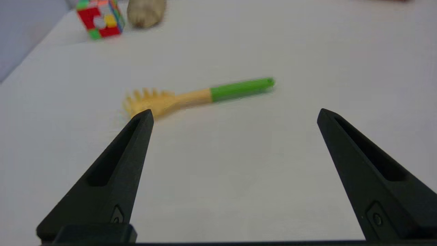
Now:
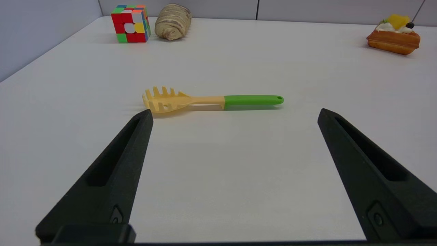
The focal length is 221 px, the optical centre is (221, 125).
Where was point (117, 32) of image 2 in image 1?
[87, 28]
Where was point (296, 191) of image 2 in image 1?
[296, 187]
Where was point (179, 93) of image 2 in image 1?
[162, 93]
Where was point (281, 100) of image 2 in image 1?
[272, 83]
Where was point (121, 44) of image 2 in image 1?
[94, 42]
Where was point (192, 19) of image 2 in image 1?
[168, 0]
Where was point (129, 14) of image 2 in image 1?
[96, 7]
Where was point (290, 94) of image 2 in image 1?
[281, 73]
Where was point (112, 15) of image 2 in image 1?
[78, 11]
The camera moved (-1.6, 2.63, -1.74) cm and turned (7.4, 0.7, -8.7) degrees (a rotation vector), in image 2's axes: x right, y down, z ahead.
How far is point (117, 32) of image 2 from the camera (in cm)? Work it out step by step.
In image 1: (87, 28)
Lens distortion: small
Without the rotation = (87, 28) rotated by (-7.4, -0.7, 8.7) degrees = (104, 42)
Shift in x = 104 - 117 = -13 px
Pixels from centre = 104 - 221 = -117 px
Depth = (focal length * move right - pixels from centre * move ahead) / shift = (221 * (-1.6) - (-117) * (-1.74)) / (-13) = (-353.6 - 203.58) / (-13) = -557.18 / (-13) = 42.9 cm
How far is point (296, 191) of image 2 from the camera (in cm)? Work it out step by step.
In image 1: (296, 187)
Lens distortion: small
Without the rotation = (296, 187) rotated by (-7.4, -0.7, 8.7) degrees = (284, 230)
Shift in y = 230 - 191 = 39 px
Pixels from centre = 230 - 125 = 105 px
Depth = (focal length * move down - pixels from centre * move ahead) / shift = (221 * 2.63 - 105 * (-1.74)) / 39 = (581.23 - (-182.7)) / 39 = 763.93 / 39 = 19.6 cm
